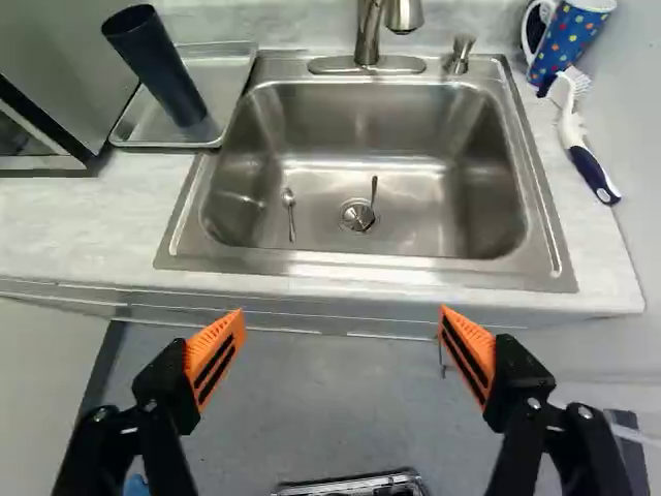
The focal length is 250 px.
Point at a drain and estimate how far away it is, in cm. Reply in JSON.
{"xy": [358, 217], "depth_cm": 64.4}
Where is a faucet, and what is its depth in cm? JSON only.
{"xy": [370, 64], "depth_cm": 52.7}
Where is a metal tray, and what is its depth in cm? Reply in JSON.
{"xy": [219, 67], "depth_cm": 57.5}
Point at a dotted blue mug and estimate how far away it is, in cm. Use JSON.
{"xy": [574, 21], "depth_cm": 39.6}
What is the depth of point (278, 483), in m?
0.98
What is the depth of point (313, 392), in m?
1.10
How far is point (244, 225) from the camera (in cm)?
52.0
